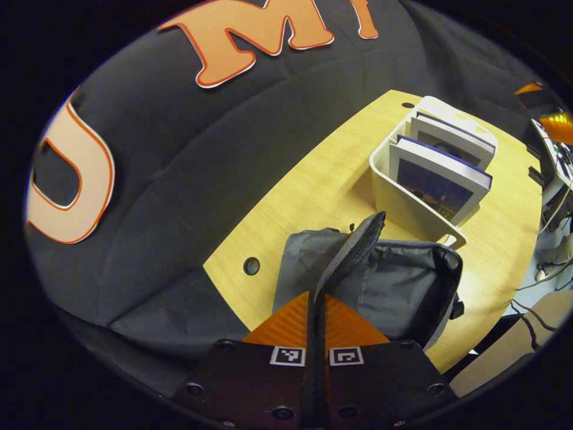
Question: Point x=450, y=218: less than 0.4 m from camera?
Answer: yes

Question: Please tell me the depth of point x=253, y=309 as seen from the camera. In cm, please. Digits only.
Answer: 45.8

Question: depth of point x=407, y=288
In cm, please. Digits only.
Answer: 31.2

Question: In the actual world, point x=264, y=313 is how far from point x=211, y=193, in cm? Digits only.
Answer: 37.0

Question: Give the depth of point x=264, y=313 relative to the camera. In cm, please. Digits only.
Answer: 44.0

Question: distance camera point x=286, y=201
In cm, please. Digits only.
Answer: 56.9

